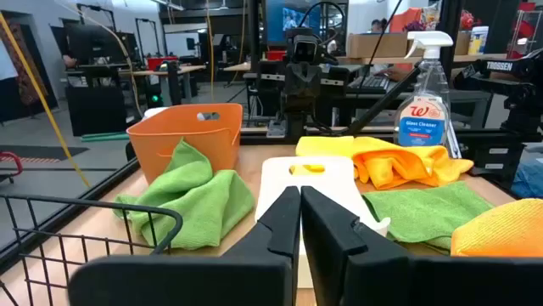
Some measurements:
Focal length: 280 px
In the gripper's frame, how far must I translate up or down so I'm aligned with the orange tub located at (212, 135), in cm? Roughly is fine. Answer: Down 7 cm
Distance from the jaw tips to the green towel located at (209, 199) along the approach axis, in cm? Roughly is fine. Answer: 25 cm
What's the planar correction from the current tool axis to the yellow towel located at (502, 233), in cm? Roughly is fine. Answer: Right 21 cm, down 10 cm
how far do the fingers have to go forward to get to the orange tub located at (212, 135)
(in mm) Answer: 363 mm
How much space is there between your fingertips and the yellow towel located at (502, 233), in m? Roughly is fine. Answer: 0.27 m
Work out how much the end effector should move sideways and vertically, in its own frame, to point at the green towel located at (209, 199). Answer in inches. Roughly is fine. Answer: Left 4 in, down 5 in
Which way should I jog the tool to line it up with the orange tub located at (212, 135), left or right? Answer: Left
